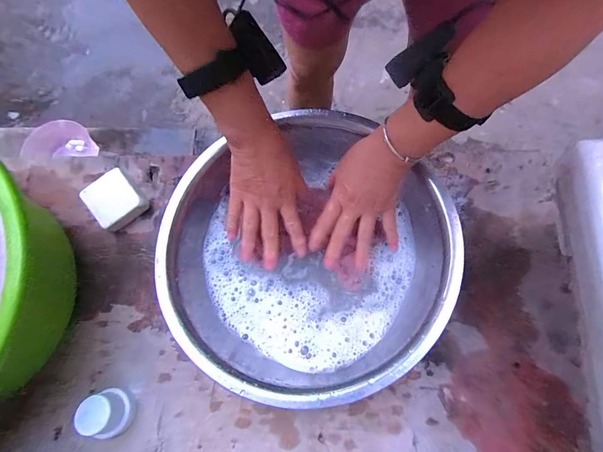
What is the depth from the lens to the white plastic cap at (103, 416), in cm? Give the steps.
Edge pixels: (74, 413), (133, 413)
Physical size across the line of sight ≈ 7.7 cm
Size in the image = 133 - 74 = 59 px
Focal length ≈ 340 px
Depth = focal length × physical size / size in the image = 340 × 7.7 / 59 = 44.4 cm
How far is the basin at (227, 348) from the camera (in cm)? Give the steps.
Edge pixels: (155, 259), (463, 259)
Physical size across the line of sight ≈ 40.1 cm
Size in the image = 463 - 155 = 308 px
Depth = focal length × physical size / size in the image = 340 × 40.1 / 308 = 44.3 cm
